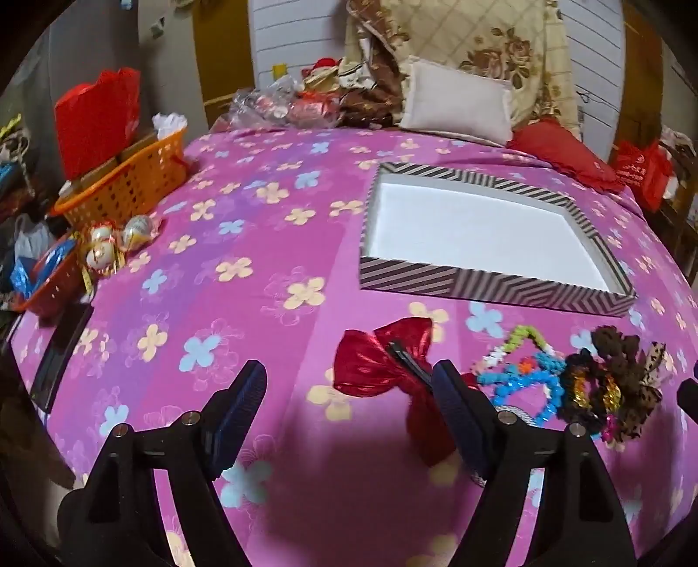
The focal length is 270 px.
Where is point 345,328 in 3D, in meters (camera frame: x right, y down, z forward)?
(-0.003, 0.027, 0.205)

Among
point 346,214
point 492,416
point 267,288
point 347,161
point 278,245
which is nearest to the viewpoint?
point 492,416

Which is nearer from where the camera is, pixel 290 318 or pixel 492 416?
pixel 492 416

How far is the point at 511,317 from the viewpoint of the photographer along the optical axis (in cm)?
20.5

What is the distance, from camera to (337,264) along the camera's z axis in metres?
0.26

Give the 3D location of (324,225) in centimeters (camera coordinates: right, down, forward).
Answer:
(-2.8, -7.7, 30.2)

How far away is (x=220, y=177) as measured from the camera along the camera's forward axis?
441 mm

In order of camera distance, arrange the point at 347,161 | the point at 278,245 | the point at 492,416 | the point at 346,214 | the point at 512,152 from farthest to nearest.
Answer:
the point at 512,152 → the point at 347,161 → the point at 346,214 → the point at 278,245 → the point at 492,416

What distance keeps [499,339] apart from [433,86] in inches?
37.10

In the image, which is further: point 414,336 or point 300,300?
point 300,300

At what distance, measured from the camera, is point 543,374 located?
0.514 ft

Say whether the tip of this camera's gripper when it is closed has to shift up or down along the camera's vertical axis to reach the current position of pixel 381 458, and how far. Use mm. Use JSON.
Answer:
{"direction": "down", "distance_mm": 65}

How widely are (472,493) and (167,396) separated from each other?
0.735ft

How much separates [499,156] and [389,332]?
1.671 feet

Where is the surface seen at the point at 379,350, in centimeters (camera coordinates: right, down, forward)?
(1.9, 3.8, 17.2)

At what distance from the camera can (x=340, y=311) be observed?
8.51 inches

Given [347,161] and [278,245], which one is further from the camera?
[347,161]

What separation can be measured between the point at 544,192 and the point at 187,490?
1.586 ft

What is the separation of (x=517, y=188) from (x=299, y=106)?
2.465ft

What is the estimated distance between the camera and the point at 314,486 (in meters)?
0.13

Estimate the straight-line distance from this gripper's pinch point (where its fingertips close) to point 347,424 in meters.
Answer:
0.05

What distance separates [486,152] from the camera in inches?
17.69

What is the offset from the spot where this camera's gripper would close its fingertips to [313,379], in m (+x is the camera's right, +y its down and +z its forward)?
(-0.024, 0.025, 0.046)

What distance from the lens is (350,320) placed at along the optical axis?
210 millimetres

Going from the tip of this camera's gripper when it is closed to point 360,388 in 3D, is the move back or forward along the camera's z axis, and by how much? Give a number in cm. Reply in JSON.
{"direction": "forward", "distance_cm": 3.7}

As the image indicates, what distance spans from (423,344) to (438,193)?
0.840 ft

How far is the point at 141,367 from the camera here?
0.581 ft
